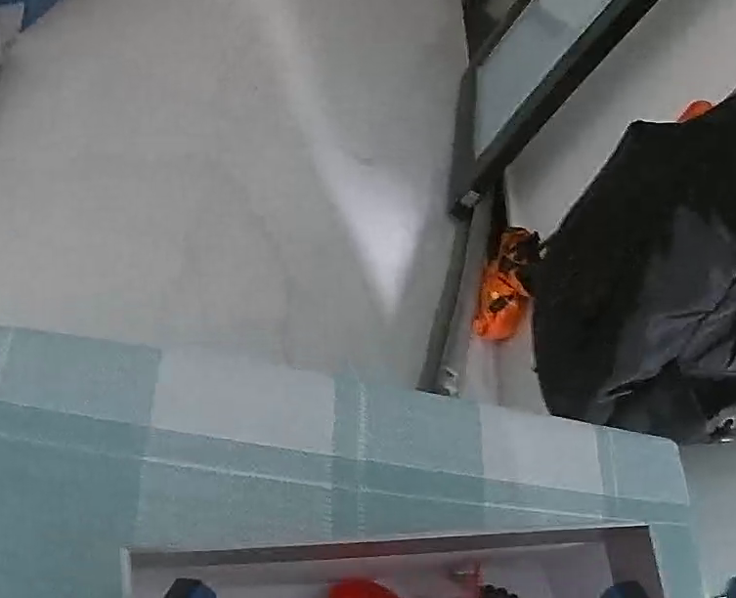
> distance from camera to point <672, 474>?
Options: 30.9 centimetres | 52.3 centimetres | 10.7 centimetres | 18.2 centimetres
30.9 centimetres
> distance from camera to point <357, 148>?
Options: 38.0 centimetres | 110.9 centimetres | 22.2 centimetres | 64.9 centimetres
110.9 centimetres
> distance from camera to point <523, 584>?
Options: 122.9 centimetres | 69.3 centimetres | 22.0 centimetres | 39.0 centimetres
22.0 centimetres
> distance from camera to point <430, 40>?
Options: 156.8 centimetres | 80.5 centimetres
156.8 centimetres
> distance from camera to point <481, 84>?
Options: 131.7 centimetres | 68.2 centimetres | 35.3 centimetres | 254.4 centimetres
131.7 centimetres
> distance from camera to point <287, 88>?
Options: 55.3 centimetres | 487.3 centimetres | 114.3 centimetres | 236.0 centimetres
114.3 centimetres
